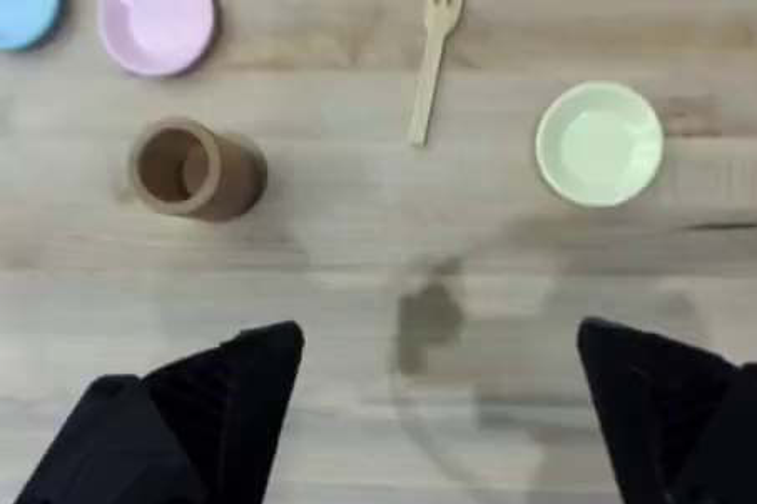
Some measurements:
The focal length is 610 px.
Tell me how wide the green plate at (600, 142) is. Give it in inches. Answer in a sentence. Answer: Side to side, the width of the green plate at (600, 142) is about 3.1 in.
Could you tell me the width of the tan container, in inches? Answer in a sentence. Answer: Side to side, the width of the tan container is about 2.0 in.
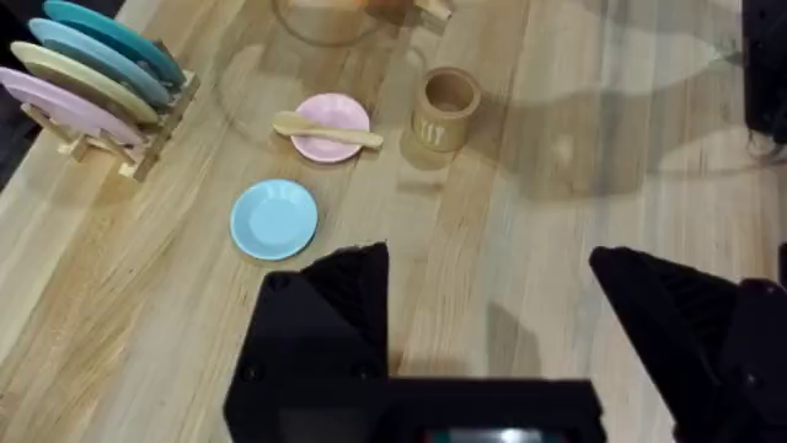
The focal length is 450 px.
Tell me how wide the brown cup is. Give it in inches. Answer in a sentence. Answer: Side to side, the width of the brown cup is about 2.0 in.
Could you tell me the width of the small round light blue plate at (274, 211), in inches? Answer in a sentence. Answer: Side to side, the width of the small round light blue plate at (274, 211) is about 3.1 in.
